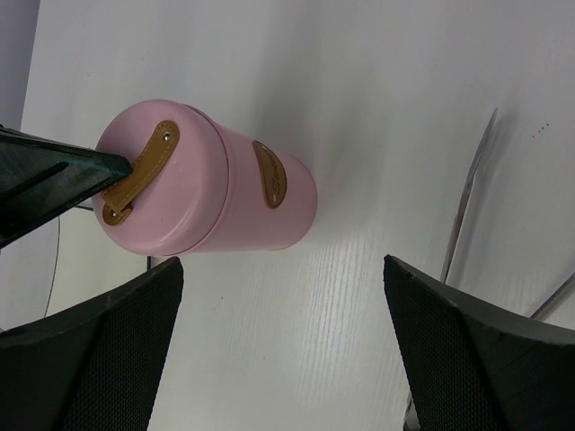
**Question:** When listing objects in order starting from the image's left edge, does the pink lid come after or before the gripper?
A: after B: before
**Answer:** B

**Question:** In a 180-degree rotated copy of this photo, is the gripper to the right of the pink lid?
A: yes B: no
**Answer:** B

